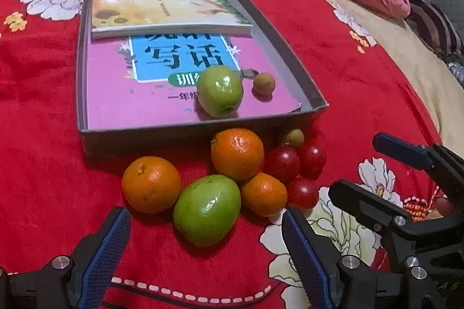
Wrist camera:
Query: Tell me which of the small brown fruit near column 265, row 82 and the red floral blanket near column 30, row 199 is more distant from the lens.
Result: the small brown fruit
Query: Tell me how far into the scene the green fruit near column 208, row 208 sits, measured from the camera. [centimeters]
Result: 16.1 cm
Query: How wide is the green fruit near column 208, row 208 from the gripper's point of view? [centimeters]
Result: 4.1 cm
